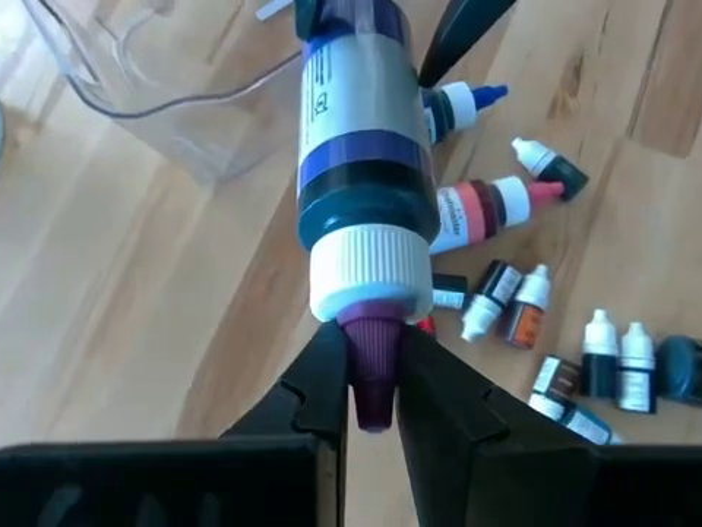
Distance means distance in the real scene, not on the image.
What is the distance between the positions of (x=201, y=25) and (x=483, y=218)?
0.800ft

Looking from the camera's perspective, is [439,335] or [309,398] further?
[439,335]

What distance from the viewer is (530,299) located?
0.266 m

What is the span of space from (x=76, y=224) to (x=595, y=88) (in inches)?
13.90

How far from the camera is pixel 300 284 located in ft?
0.957

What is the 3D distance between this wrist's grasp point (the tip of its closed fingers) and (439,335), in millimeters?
178

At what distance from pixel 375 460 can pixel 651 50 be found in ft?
1.035

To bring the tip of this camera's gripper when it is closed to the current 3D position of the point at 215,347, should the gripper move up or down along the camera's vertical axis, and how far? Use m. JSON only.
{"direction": "down", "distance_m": 0.031}

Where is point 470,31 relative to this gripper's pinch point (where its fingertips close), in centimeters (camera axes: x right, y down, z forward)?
(2.4, -8.0, 1.4)

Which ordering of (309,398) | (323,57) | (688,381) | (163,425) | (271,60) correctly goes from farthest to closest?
(271,60), (163,425), (688,381), (323,57), (309,398)

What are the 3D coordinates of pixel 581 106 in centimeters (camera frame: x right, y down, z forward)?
(14.9, -10.2, 30.9)

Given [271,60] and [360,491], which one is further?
[271,60]

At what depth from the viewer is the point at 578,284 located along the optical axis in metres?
0.284

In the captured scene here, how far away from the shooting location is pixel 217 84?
326 millimetres

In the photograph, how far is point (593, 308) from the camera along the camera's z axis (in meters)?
0.280

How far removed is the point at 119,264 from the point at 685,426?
13.71 inches

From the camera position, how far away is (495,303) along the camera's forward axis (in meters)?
0.266

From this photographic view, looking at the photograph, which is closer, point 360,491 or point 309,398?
point 309,398

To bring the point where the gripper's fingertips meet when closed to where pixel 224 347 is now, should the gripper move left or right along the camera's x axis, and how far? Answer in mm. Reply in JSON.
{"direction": "left", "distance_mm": 84}

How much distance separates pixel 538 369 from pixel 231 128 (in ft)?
0.808

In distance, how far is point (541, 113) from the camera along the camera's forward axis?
0.309 m

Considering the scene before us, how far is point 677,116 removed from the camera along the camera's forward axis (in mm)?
304

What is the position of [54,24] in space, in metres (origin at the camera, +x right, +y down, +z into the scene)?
(-0.220, -0.178, 0.343)

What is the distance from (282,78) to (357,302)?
26.7 cm

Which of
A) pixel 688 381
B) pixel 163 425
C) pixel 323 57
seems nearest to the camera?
pixel 323 57

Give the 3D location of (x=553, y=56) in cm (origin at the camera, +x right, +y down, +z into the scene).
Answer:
(13.5, -13.8, 31.8)

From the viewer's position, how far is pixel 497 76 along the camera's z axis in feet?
1.039
